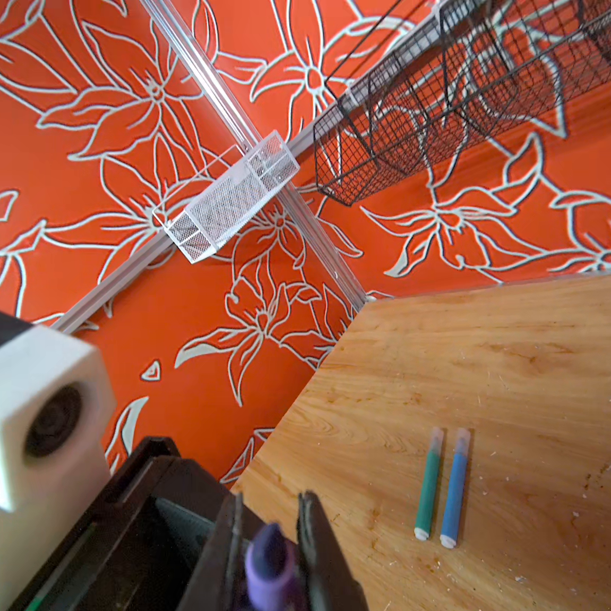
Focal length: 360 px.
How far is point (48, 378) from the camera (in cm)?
8.4
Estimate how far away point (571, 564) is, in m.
0.301
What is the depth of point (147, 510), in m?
0.136
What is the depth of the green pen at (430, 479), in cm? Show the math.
True span ≈ 13.5 cm
Edge pixels: (420, 539), (439, 428)
Span in the image = sqrt((439 - 420)^2 + (539 - 428)^2) = 113 px
Depth = focal length * true span / span in the image = 360 * 13.5 / 113 = 43.0 cm
